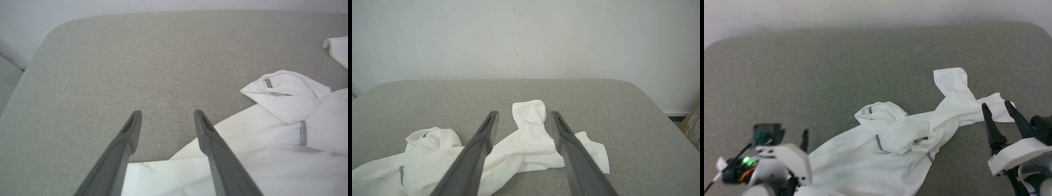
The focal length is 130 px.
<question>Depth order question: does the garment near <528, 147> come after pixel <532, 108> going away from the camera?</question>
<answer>Nope</answer>
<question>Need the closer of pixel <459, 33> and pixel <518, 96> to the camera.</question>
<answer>Pixel <518, 96></answer>
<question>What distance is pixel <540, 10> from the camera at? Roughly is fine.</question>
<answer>0.46 m</answer>
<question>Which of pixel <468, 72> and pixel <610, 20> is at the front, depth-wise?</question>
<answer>Pixel <610, 20></answer>
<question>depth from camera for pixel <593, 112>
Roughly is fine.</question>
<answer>0.34 m</answer>
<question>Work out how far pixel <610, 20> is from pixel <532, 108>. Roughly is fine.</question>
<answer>0.44 m</answer>
